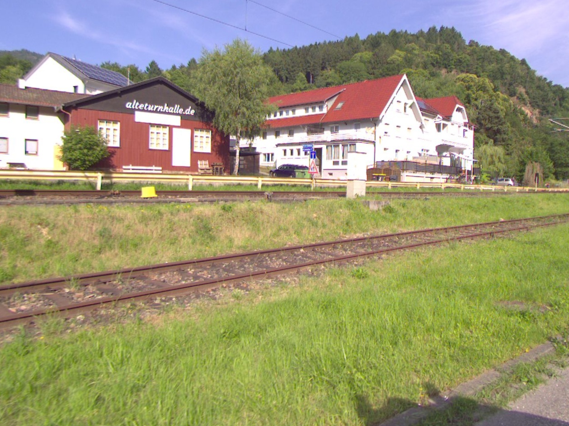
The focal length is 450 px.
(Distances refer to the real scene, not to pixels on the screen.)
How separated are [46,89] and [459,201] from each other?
118ft

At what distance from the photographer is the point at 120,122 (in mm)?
35166

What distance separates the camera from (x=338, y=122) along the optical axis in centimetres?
5042

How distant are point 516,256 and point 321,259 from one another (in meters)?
4.07

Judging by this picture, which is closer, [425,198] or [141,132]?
[425,198]

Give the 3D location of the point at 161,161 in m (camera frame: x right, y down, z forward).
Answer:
(-10.01, -4.03, 37.05)

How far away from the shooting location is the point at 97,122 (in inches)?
1351

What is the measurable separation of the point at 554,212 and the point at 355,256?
64.6 ft

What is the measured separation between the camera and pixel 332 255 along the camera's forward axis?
8579 mm

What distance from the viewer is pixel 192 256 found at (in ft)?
28.8

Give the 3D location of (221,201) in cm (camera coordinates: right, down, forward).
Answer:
(-173, -31, 1251)

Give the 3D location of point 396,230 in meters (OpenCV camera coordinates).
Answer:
(3.37, 0.49, 13.63)

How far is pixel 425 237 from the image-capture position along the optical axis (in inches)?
507

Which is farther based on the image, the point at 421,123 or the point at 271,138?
the point at 271,138

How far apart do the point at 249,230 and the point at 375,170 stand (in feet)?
111

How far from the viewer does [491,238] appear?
11835 mm

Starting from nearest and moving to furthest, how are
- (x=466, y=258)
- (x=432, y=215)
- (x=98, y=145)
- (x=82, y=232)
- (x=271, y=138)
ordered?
(x=82, y=232) < (x=466, y=258) < (x=432, y=215) < (x=98, y=145) < (x=271, y=138)

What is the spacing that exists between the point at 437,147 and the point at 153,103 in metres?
35.9

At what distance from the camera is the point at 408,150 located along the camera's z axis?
51.6 metres

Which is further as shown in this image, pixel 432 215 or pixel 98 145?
pixel 98 145

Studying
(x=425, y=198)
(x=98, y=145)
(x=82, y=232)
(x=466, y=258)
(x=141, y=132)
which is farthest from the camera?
(x=141, y=132)

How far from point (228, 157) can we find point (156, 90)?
12.3 m

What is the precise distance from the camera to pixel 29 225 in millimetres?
8228
